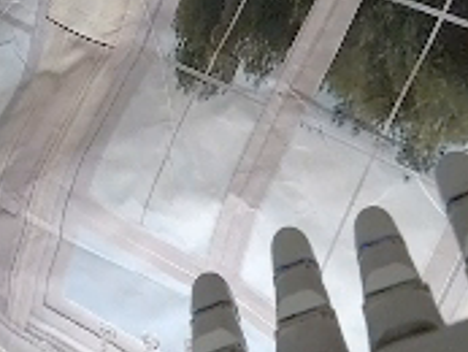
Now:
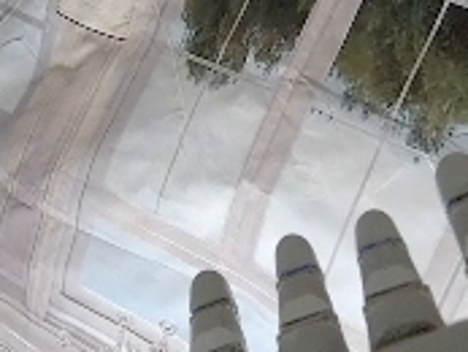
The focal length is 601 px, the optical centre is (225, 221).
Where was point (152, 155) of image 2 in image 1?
[139, 165]
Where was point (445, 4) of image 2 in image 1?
[438, 20]
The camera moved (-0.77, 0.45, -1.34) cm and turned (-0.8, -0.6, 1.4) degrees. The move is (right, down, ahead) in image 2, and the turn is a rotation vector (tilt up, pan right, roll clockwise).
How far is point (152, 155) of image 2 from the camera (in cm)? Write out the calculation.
Match in image 1: (139, 165)
Lens distortion: small, but non-square pixels can throw off triangulation
Estimated depth ≈ 64.5 cm
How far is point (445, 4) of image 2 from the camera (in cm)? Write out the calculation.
Match in image 1: (438, 20)
Lens distortion: small, but non-square pixels can throw off triangulation
Estimated depth ≈ 53.9 cm
